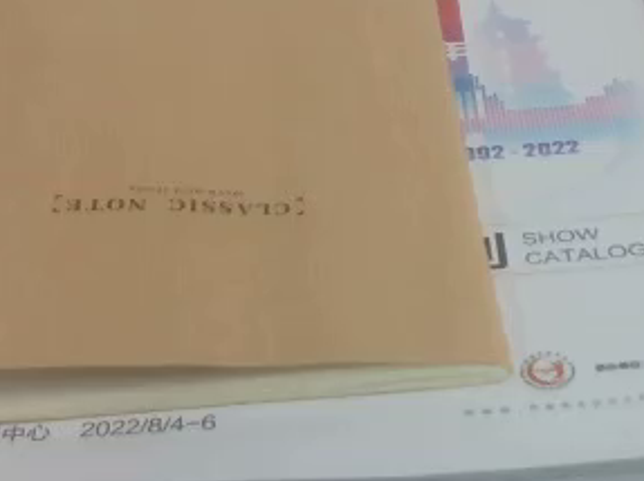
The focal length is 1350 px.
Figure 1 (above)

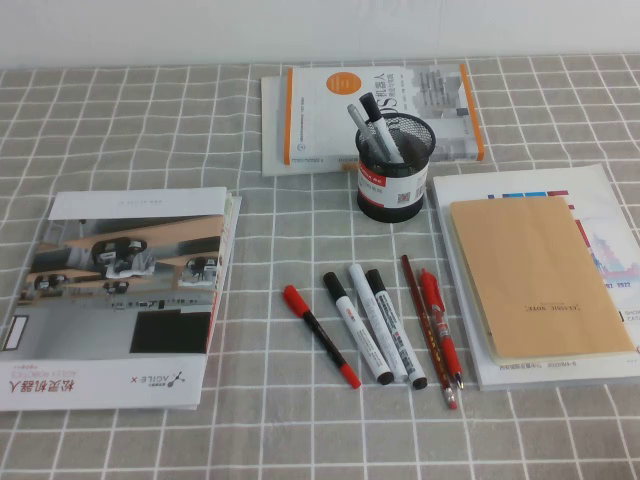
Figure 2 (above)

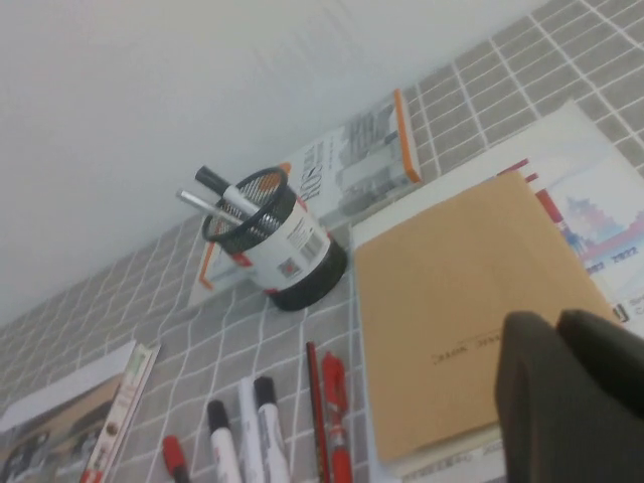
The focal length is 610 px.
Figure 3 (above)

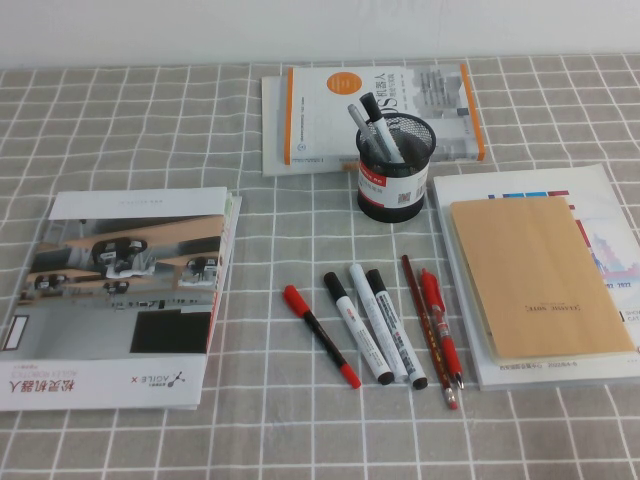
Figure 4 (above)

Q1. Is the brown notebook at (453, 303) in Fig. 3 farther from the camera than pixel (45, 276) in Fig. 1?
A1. yes

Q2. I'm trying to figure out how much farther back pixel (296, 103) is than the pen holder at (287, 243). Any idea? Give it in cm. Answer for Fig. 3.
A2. 27.9 cm

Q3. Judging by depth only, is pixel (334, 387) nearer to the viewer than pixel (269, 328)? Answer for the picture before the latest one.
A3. yes

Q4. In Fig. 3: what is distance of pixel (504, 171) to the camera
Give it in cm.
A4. 47.0 cm

